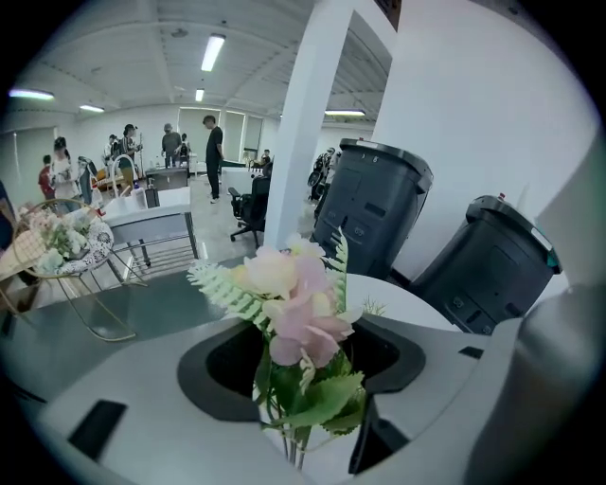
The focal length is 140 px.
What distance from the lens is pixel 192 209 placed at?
229.0 centimetres

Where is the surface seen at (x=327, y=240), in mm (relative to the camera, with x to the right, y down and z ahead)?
(181, -31, 1031)

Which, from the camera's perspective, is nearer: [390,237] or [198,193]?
[390,237]

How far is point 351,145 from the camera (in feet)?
2.24

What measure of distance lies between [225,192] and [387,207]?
3.84 m

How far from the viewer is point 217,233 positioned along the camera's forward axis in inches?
74.23

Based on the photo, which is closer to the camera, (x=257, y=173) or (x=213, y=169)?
(x=213, y=169)

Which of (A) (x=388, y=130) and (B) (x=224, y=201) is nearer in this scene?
(A) (x=388, y=130)

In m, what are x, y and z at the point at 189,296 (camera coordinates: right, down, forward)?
(-0.770, 0.361, 0.803)

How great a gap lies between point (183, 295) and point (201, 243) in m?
1.03

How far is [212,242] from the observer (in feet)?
5.56

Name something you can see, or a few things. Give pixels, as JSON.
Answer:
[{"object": "flowers", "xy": [295, 312]}]

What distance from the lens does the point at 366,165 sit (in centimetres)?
69.3

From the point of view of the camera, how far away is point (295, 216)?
125.3 centimetres

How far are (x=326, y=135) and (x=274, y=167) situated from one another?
15.283 feet

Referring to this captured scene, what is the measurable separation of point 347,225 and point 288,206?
0.51 m

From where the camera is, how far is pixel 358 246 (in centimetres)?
84.1

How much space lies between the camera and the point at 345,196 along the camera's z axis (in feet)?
2.79
